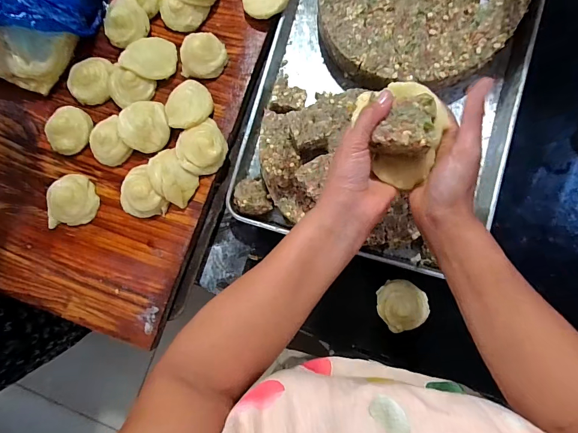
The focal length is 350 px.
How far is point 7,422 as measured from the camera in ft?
4.50

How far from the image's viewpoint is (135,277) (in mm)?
568

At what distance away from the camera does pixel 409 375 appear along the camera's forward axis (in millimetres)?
413

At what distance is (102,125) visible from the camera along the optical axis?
0.57m

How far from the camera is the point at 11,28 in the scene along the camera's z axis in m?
0.53

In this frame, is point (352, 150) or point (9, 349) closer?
point (352, 150)

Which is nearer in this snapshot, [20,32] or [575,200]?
[20,32]

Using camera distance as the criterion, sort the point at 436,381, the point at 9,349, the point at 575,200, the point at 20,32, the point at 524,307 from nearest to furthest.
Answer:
1. the point at 524,307
2. the point at 436,381
3. the point at 20,32
4. the point at 575,200
5. the point at 9,349

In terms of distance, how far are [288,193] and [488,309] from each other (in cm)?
31.0

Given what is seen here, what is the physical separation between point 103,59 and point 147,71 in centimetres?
9.2

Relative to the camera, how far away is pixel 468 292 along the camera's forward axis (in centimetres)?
32.8

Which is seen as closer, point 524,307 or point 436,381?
point 524,307

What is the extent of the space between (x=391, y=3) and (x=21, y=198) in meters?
0.71

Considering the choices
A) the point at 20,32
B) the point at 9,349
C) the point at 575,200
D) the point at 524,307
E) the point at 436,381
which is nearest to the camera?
the point at 524,307

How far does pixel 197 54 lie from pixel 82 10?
0.764 feet

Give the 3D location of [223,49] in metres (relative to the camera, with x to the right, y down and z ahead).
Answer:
(-0.113, -0.286, 0.590)

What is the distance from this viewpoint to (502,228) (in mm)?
577

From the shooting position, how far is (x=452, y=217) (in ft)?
1.05

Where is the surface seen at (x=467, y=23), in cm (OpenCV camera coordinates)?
(28.1, -30.7, 56.5)

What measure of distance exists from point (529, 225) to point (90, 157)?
747 mm

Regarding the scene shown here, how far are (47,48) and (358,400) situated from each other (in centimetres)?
69.1

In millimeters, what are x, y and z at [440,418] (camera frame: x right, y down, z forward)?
(107, 143, 255)

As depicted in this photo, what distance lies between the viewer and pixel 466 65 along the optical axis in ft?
1.84
